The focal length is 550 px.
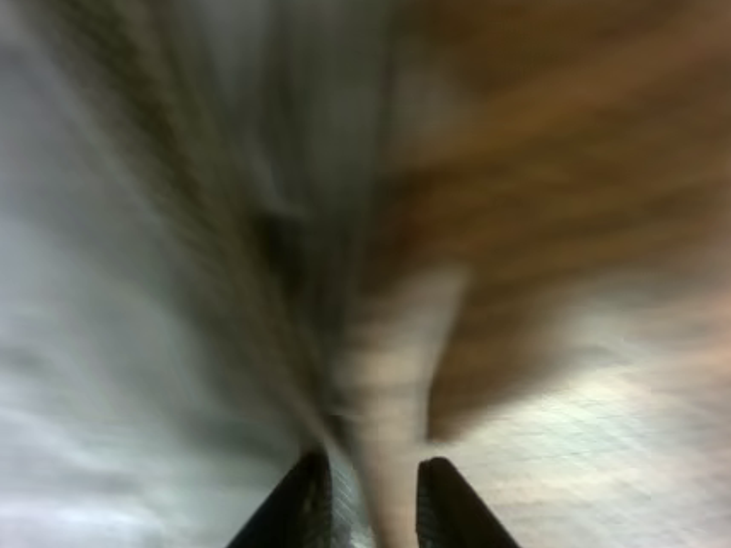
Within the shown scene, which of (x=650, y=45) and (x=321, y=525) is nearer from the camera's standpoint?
(x=650, y=45)

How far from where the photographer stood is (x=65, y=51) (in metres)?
0.087

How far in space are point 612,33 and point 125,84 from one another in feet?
0.234

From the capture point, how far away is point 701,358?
0.086m

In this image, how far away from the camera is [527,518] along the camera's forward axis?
4.23 inches

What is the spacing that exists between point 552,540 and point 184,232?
93mm

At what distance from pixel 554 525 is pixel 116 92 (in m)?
0.111

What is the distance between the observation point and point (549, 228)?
0.082 m

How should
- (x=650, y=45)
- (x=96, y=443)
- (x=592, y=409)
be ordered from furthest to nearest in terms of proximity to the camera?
(x=96, y=443) → (x=592, y=409) → (x=650, y=45)

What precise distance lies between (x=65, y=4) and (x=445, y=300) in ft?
0.243

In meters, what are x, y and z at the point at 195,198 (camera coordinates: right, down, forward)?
(-0.029, -0.013, 0.094)

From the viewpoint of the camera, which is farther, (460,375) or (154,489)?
(154,489)

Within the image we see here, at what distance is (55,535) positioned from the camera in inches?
5.68

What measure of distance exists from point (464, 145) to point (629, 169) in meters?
0.023

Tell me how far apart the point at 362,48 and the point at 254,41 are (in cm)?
1.6

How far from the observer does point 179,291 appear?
0.337ft

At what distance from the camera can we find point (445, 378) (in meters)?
0.097

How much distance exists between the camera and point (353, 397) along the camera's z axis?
0.341 feet

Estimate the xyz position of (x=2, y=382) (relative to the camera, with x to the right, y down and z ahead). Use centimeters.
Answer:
(-8.1, 2.4, 12.4)

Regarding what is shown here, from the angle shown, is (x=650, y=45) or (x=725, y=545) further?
(x=725, y=545)

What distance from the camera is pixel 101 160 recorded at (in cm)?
9.4

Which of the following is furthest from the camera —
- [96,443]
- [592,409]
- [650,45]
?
[96,443]

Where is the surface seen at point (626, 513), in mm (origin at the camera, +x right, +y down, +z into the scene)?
(49, 45, 102)
